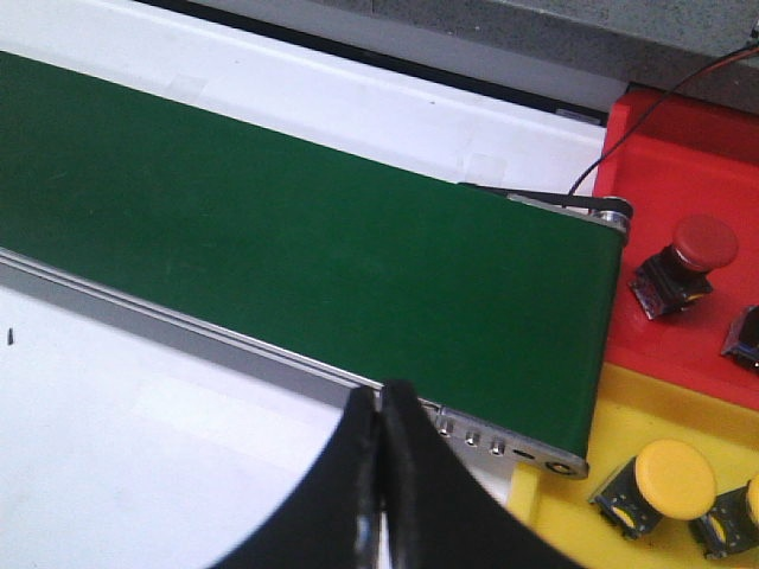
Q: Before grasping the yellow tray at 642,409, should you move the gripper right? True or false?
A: true
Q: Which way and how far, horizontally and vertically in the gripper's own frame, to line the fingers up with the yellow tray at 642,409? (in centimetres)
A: 16.6 centimetres to the right / 14.4 centimetres down
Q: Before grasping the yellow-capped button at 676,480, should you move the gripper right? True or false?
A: true
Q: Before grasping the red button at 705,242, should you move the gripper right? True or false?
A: true
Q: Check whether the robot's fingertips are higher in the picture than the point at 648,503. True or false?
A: true
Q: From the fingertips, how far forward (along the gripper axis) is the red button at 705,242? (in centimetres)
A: 24.3 centimetres
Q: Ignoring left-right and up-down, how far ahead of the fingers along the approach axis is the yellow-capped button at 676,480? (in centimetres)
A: 13.4 centimetres
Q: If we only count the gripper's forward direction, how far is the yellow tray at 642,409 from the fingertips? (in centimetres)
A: 22.5 centimetres
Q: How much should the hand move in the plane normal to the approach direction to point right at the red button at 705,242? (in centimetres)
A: 19.4 centimetres to the right / 3.8 centimetres down
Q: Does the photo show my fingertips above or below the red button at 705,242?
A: below
